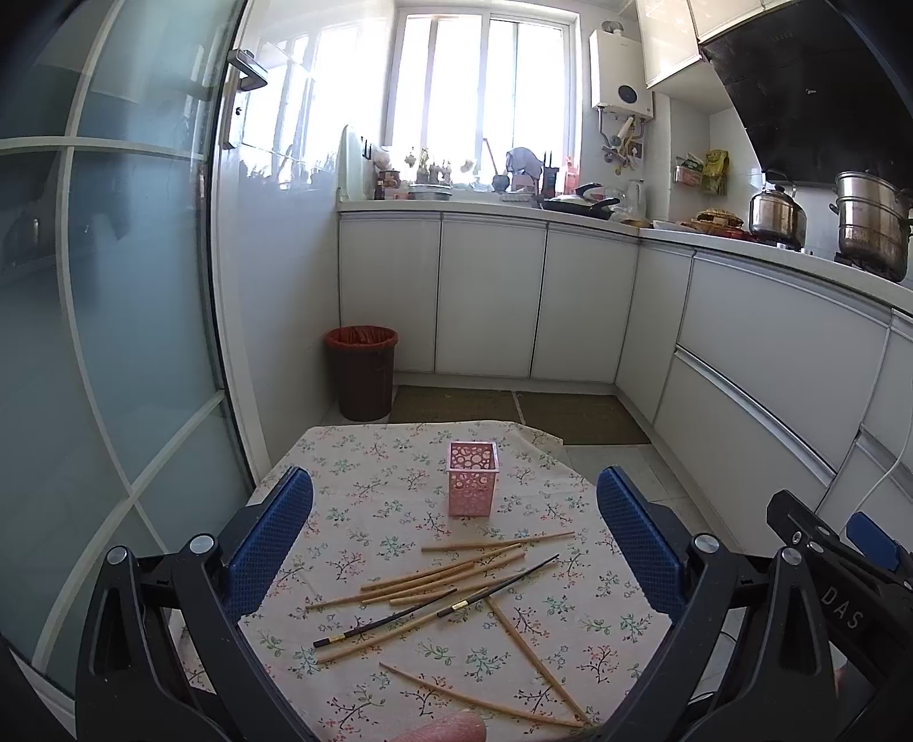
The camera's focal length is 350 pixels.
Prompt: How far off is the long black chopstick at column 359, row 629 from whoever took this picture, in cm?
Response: About 33.1cm

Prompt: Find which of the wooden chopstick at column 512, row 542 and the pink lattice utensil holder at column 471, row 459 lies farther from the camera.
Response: The pink lattice utensil holder

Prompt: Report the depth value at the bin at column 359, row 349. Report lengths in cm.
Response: About 112.9cm

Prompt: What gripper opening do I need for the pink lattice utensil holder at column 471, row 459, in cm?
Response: About 7.0cm

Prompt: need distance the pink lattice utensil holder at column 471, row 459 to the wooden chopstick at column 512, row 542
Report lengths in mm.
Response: About 153mm

